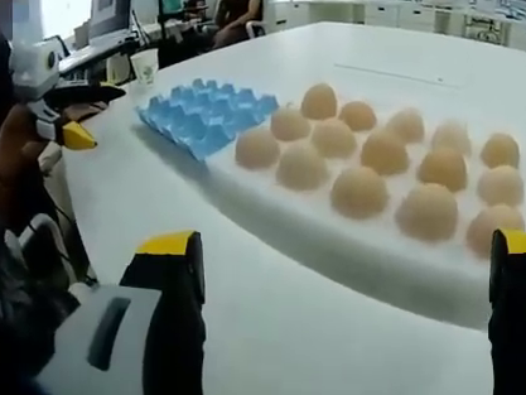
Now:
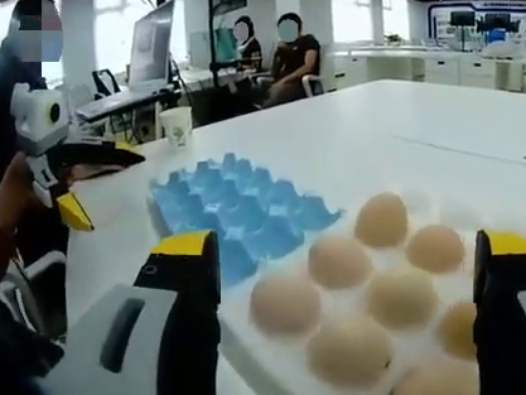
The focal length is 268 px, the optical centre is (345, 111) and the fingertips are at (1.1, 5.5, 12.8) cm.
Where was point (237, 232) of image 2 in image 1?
[217, 120]
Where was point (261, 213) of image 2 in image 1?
[231, 111]
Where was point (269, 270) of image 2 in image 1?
[244, 137]
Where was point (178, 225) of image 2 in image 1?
[168, 126]
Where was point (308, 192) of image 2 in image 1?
[264, 94]
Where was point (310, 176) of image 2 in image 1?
[265, 86]
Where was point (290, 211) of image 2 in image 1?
[253, 106]
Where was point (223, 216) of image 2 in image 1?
[204, 115]
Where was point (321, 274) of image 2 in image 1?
[279, 134]
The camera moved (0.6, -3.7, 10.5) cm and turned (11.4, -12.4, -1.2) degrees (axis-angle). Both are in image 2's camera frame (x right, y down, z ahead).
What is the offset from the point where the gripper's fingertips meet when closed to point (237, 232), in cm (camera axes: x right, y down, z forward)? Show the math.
Same point in image 1: (217, 120)
Lens distortion: too large to triangulate
Estimated depth ≈ 19.9 cm
Right of the camera ≈ -9.2 cm
Down from the camera ≈ 10.4 cm
From the fingertips = (right, down, depth) − fingertips = (-9.2, 10.4, 19.9) − (1.1, 5.5, 12.8) = (-10.3, 4.9, 7.1) cm
Between the fingers? no
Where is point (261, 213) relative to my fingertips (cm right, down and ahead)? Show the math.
Same point in image 1: (231, 111)
Lens distortion: too large to triangulate
Estimated depth ≈ 23.5 cm
Right of the camera ≈ -8.1 cm
Down from the camera ≈ 9.9 cm
From the fingertips = (right, down, depth) − fingertips = (-8.1, 9.9, 23.5) − (1.1, 5.5, 12.8) = (-9.2, 4.4, 10.7) cm
Between the fingers? no
